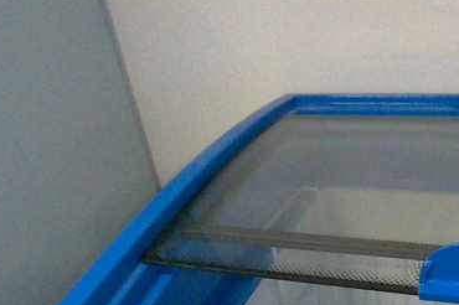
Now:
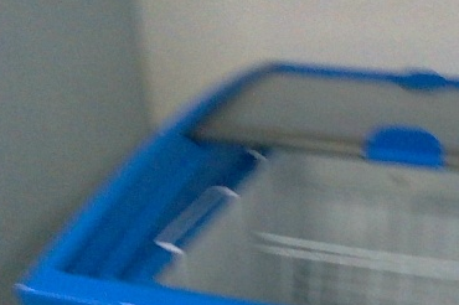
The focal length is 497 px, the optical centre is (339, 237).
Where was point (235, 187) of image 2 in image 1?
out of view
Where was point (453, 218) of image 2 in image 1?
out of view
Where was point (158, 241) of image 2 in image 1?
out of view
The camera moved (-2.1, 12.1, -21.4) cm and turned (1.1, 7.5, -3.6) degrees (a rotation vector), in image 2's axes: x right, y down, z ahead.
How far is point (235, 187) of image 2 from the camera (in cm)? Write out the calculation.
Match in image 1: out of view, so can't triangulate
Depth by eye ≈ 60.7 cm
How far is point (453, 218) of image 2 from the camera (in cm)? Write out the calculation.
Match in image 1: out of view, so can't triangulate
Depth by eye ≈ 82.4 cm
